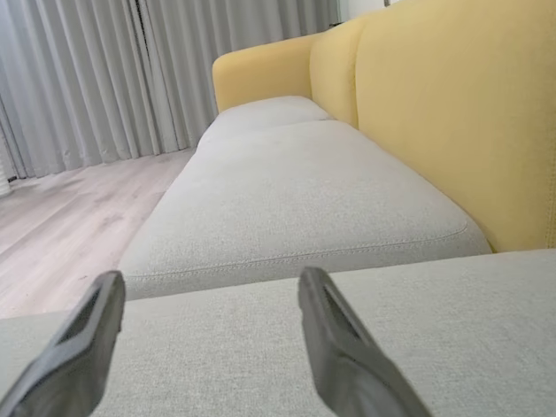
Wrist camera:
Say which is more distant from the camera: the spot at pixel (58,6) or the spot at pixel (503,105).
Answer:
spot at pixel (58,6)
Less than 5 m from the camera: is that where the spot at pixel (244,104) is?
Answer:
yep
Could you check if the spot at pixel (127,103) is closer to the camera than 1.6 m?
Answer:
nope
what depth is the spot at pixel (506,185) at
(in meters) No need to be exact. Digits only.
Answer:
0.63
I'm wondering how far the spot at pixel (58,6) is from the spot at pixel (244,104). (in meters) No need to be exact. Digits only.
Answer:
1.99
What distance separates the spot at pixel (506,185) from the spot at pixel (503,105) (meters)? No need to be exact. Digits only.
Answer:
0.10
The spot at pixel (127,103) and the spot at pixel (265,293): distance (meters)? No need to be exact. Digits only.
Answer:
3.54
